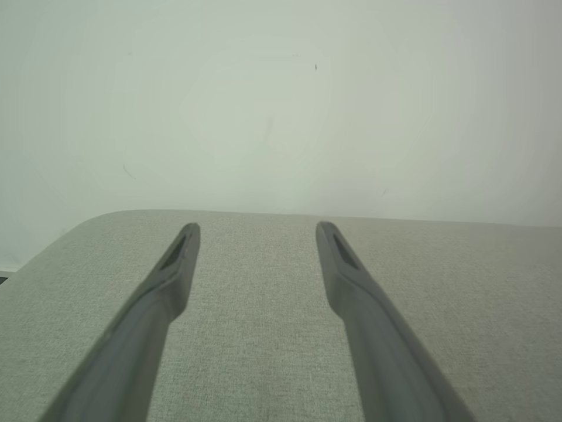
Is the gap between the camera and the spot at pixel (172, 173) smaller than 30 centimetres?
no
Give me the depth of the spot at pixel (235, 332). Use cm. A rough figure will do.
25
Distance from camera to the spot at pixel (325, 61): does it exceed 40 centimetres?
yes
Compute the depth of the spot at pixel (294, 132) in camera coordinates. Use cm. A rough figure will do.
60
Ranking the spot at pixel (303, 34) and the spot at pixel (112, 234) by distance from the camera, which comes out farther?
spot at pixel (303, 34)
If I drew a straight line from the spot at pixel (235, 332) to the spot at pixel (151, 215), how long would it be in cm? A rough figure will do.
30
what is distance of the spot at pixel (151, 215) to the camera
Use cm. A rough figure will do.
47
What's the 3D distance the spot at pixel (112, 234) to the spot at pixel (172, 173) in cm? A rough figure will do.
25
